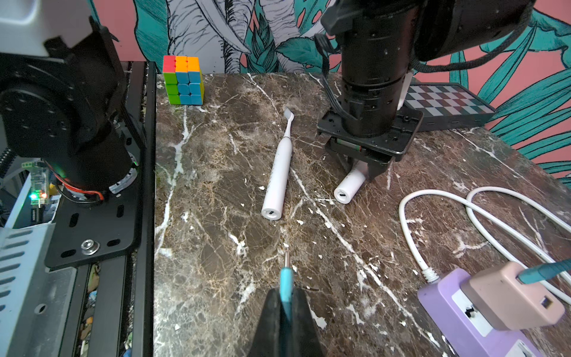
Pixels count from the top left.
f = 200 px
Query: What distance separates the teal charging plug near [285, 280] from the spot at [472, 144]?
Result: approximately 540 millimeters
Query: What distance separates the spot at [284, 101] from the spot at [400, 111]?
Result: approximately 247 millimeters
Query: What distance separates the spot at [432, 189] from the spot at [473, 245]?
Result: approximately 85 millimeters
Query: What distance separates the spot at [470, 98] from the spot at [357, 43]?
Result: approximately 527 millimeters
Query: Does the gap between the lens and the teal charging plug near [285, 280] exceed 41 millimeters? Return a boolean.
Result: true
